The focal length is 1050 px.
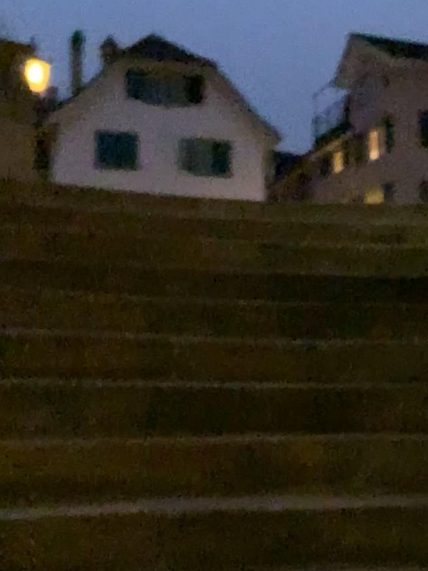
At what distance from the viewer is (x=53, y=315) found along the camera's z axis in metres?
4.05

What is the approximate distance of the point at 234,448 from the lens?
3.28 m

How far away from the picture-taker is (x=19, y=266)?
4.42 meters

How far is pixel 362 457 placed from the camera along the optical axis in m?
3.27

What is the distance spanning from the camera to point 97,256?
469cm

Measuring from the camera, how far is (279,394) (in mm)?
3673

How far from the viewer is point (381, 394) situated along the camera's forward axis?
370 cm

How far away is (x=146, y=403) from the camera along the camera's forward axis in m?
3.50
